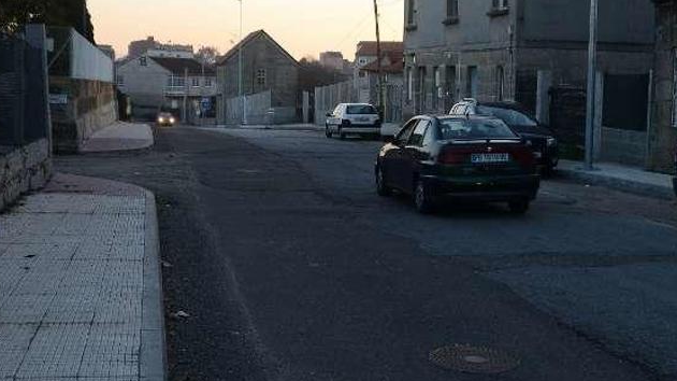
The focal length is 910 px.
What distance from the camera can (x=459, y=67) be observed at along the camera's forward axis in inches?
1291

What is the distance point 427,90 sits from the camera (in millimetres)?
36801

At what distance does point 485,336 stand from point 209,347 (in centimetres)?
203

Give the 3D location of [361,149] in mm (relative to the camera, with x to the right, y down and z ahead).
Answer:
(760, -1358, 29935)

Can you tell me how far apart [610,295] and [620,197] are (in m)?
8.88

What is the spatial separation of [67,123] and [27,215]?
12737 millimetres

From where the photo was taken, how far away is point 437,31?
116 feet

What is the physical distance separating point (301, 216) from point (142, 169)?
321 inches

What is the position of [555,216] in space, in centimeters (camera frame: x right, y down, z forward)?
(320, 39, 1341)

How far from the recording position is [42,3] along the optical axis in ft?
110

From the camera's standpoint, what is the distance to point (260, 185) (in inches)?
694

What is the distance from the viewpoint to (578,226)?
40.8ft

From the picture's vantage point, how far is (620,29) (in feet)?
95.6

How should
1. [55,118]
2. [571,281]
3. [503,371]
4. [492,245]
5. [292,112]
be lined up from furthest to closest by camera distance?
[292,112] > [55,118] > [492,245] > [571,281] > [503,371]

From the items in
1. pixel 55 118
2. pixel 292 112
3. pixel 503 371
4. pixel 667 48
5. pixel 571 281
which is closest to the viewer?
pixel 503 371

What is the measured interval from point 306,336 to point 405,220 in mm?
6271

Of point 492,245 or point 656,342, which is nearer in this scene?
point 656,342

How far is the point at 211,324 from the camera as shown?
727cm

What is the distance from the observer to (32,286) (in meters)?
7.84

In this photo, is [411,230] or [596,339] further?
[411,230]

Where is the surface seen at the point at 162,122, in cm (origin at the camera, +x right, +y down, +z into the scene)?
(-1431, -558, 7503)

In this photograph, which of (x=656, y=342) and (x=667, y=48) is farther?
(x=667, y=48)

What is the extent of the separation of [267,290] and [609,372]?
3.52 m
